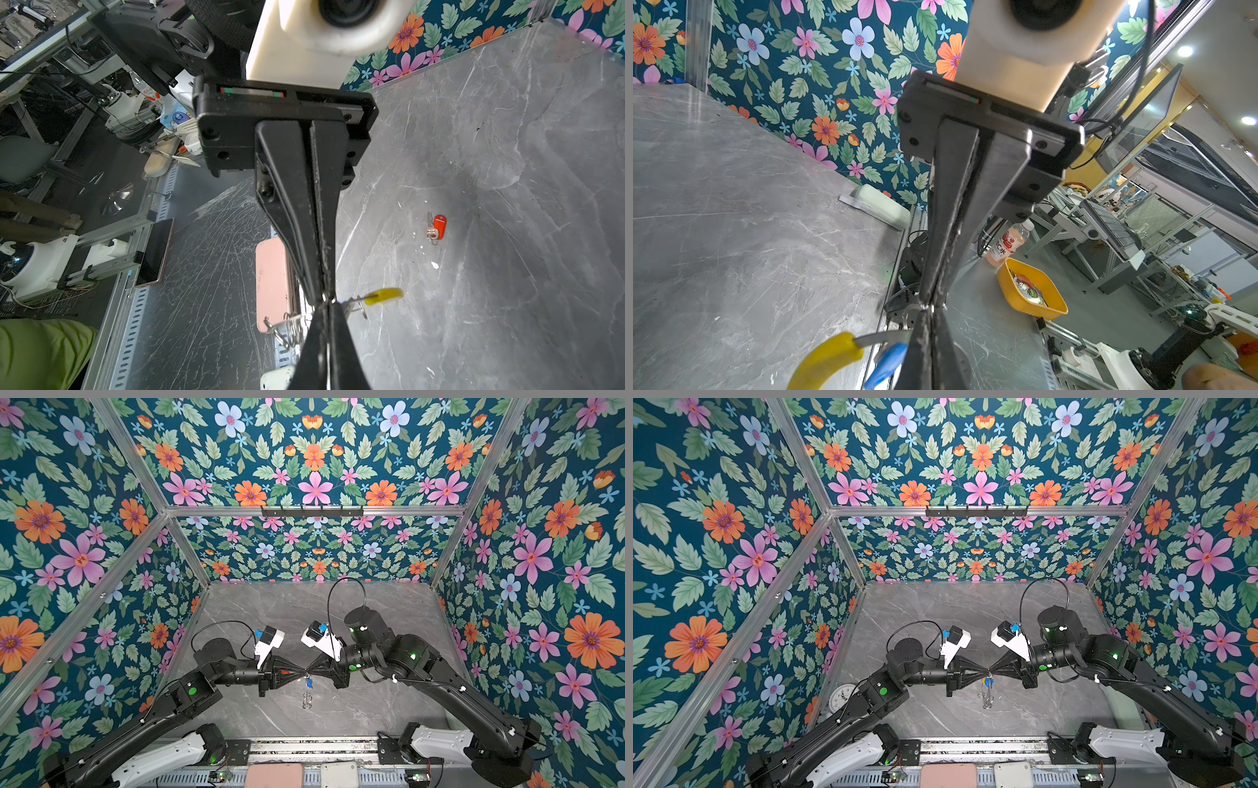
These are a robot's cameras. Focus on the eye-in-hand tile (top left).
The TCP must translate sideways to align with the red-tagged key at (437, 226), by 21.3 cm right.
The axial distance from the jaws to the red-tagged key at (437, 226) is 27.9 cm.
